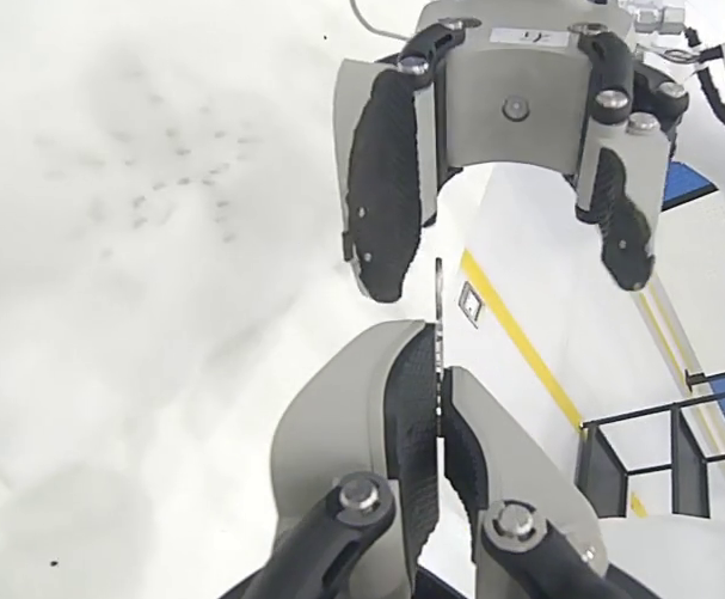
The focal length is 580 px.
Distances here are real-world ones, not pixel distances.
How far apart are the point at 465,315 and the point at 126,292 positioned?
1777mm

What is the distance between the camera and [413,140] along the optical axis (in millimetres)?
167

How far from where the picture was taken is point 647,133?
161 millimetres

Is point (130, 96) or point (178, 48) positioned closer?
point (130, 96)

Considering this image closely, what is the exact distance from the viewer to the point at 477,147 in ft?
0.631

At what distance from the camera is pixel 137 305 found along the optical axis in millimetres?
272

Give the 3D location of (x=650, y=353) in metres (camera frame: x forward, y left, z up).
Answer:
(3.740, -2.000, -0.354)

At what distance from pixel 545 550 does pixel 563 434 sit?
2419 millimetres

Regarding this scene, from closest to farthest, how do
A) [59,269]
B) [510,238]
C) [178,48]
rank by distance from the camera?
[59,269]
[178,48]
[510,238]

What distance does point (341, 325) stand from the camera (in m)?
0.375

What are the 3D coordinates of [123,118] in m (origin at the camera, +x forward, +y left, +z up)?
(0.296, 0.110, 0.083)

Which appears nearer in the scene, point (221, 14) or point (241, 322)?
point (241, 322)

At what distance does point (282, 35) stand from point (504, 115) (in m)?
0.280

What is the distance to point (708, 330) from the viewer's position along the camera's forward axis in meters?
3.846

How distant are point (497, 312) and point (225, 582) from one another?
197.9 cm

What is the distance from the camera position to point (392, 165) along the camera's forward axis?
163 mm

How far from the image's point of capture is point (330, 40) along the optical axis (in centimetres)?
46.5
